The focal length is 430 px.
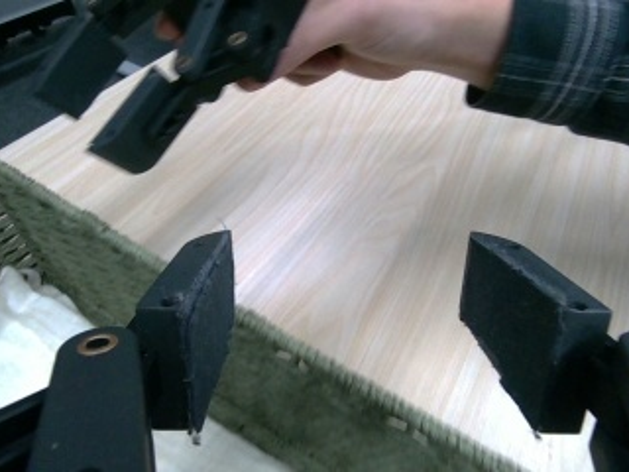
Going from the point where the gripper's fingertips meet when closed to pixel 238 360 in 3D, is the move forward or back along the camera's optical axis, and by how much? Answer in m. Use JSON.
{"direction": "forward", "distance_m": 0.093}

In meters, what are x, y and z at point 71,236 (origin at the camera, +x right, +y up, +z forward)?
(-0.128, -0.001, 0.224)

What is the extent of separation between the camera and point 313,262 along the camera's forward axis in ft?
1.129

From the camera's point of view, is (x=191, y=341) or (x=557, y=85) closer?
(x=191, y=341)

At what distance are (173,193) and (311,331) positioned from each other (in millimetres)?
180

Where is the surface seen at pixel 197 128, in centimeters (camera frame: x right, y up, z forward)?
(-12.2, 11.2, 44.5)

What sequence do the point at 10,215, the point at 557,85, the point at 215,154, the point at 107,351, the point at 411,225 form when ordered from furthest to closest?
the point at 215,154, the point at 411,225, the point at 10,215, the point at 557,85, the point at 107,351

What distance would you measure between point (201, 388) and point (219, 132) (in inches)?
15.68

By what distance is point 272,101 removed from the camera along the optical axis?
486mm

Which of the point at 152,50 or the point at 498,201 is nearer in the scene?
the point at 498,201

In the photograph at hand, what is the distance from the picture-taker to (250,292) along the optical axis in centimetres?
32.2

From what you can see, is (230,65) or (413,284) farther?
(413,284)

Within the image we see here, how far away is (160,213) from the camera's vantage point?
1.202 ft

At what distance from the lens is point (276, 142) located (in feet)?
1.439

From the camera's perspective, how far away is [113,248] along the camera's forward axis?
7.94 inches

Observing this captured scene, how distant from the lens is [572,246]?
374mm

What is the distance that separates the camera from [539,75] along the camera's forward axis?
23.7 centimetres

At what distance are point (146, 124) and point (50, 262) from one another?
167mm

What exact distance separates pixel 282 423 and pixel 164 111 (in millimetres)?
172

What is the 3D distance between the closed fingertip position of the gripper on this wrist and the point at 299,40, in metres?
0.125

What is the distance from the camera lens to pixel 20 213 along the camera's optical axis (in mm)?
248

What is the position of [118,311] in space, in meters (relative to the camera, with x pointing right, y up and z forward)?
(-0.123, -0.048, 0.268)

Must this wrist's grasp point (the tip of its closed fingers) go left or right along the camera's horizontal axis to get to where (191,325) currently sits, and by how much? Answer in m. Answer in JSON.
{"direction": "left", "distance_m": 0.029}

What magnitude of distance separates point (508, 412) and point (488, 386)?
1.9cm

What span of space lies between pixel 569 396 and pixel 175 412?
69mm

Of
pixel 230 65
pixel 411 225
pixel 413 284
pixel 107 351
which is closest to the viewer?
pixel 107 351

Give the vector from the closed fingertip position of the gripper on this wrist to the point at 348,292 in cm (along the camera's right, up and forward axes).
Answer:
(1.7, -3.5, 21.5)
